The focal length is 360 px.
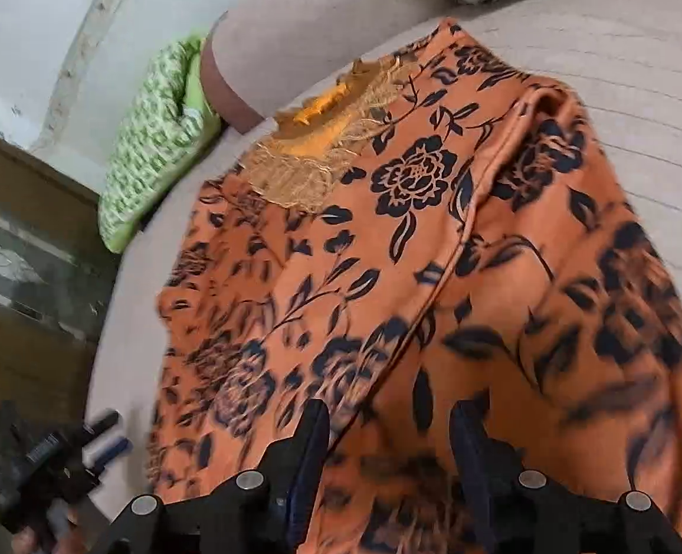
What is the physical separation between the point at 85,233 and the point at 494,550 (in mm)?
1558

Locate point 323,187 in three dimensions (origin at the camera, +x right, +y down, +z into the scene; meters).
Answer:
(-0.016, -0.077, 0.309)

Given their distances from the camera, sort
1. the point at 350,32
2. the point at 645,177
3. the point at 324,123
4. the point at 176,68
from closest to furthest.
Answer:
the point at 645,177, the point at 324,123, the point at 350,32, the point at 176,68

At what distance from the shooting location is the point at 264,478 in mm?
74

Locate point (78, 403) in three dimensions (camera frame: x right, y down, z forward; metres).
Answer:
(-0.954, 0.409, 1.001)

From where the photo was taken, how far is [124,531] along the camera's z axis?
0.174 ft

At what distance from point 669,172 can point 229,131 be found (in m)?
0.790

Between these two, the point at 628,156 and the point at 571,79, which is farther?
the point at 571,79

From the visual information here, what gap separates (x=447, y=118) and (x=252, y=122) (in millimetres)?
523

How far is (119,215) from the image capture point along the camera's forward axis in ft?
2.555

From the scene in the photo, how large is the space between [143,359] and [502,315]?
1.677 feet

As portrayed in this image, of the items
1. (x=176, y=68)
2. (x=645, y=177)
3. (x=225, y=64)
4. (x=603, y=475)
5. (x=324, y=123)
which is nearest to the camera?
(x=603, y=475)

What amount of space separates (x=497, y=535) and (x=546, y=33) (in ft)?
1.211

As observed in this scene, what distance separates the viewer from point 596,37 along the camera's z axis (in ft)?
0.655

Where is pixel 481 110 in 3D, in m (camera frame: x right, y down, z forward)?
(0.088, -0.113, 0.211)

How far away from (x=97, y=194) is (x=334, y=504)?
60.86 inches

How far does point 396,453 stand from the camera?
0.148 metres

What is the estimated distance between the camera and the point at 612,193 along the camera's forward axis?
0.136 meters

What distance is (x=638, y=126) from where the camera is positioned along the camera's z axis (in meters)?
0.151

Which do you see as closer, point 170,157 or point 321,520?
point 321,520

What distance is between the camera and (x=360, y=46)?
19.67 inches

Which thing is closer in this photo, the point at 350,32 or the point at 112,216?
the point at 350,32

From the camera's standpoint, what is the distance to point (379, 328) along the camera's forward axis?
0.178 meters
